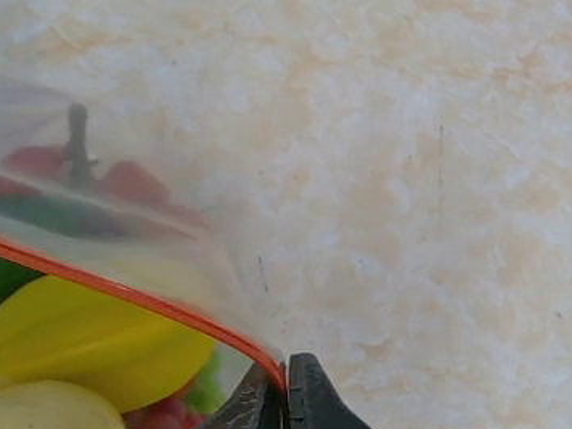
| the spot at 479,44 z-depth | 478 mm. |
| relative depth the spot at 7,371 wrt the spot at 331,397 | 114 mm. |
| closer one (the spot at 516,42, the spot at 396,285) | The spot at 396,285. |
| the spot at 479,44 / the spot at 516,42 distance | 30 mm. |
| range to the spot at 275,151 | 432 mm. |
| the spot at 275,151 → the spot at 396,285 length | 121 mm. |
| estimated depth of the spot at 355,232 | 421 mm. |
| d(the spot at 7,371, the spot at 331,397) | 158 mm. |
